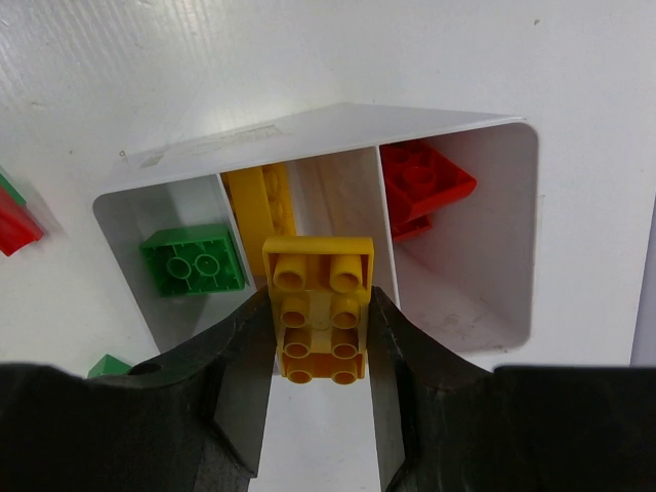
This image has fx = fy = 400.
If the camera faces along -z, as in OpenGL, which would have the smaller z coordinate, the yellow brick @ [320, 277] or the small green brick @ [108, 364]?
the small green brick
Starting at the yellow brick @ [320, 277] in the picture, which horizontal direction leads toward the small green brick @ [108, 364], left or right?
left
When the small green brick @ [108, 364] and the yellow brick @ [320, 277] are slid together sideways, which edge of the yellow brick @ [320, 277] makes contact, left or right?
left
